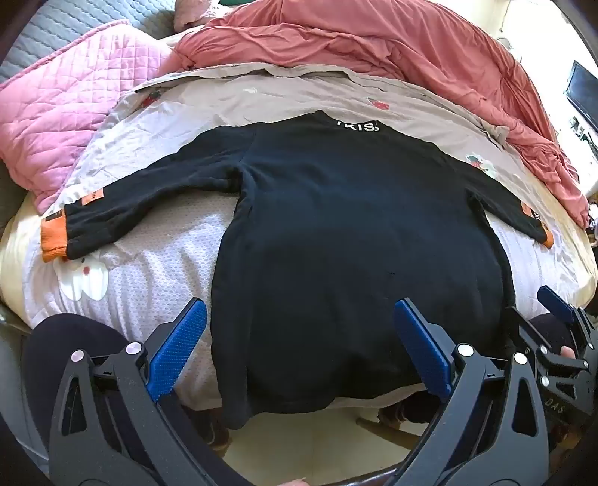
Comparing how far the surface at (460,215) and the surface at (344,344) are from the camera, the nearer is the surface at (344,344).
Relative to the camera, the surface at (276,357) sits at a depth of 182 mm.
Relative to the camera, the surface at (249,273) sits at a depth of 211 mm.
